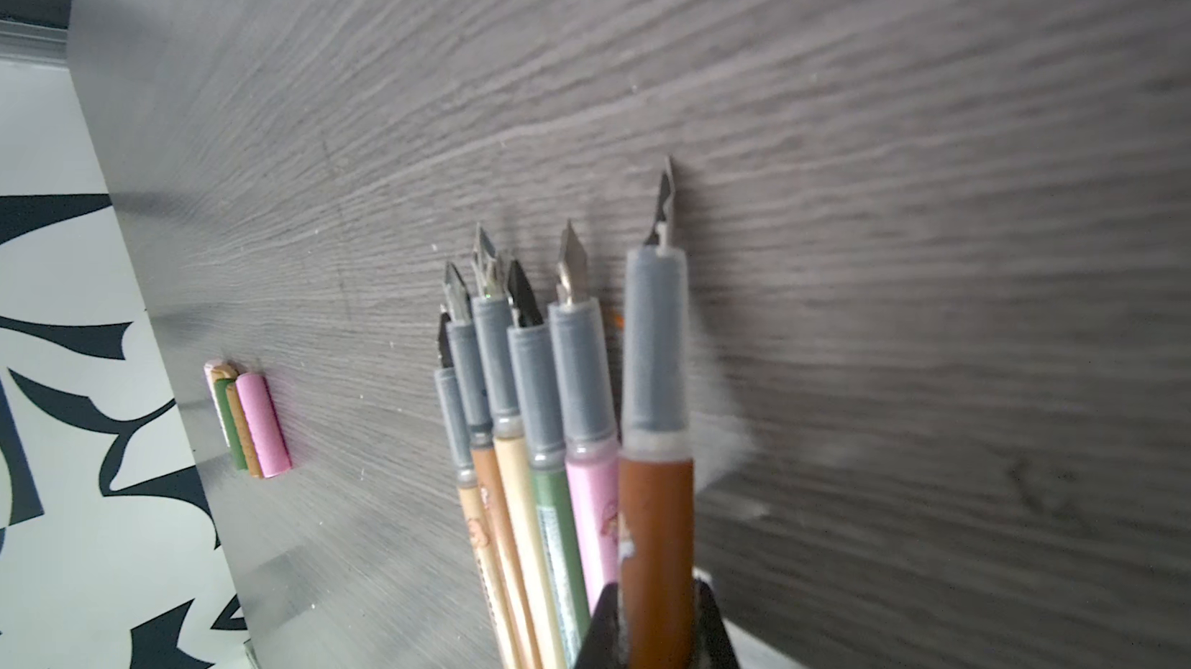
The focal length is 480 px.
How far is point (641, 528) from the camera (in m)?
0.071
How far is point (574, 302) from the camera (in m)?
0.092
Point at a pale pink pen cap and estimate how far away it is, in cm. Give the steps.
Position in the image: (260, 417)
Edges: (247, 373), (278, 473)
Apparent span = sqrt((278 - 247)**2 + (473 - 373)**2) = 105 px
Physical span ~ 5.8 cm
Distance from the camera = focal length * physical span / apparent span = 480 * 5.8 / 105 = 26.5 cm
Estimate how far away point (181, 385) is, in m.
0.523
